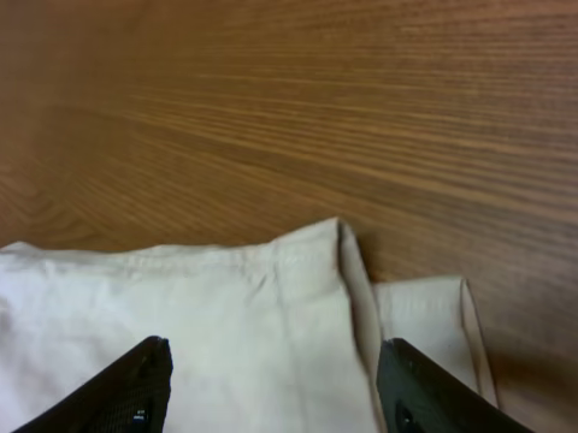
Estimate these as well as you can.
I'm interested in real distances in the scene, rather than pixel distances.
point (259, 332) ↔ point (12, 187) distance: 37.2cm
point (281, 181) distance from lens: 20.7cm
distance to point (12, 187) minus distance to point (259, 332): 22.9cm
depth to point (470, 225): 15.1cm
